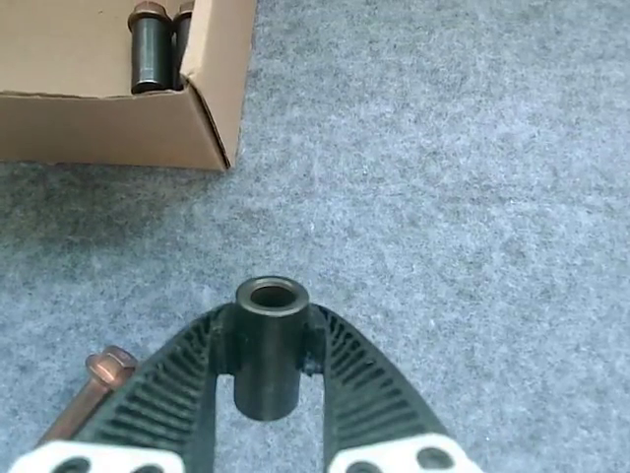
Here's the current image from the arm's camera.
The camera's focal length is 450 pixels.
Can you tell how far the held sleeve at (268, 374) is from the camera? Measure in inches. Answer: Around 4.5 in
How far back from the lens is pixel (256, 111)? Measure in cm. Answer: Around 20.5 cm
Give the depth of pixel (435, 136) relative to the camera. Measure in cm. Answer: Around 20.1 cm
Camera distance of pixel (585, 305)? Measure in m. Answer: Around 0.178 m
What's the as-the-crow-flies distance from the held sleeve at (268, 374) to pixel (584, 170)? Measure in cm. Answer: Around 16.6 cm
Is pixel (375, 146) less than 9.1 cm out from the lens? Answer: No
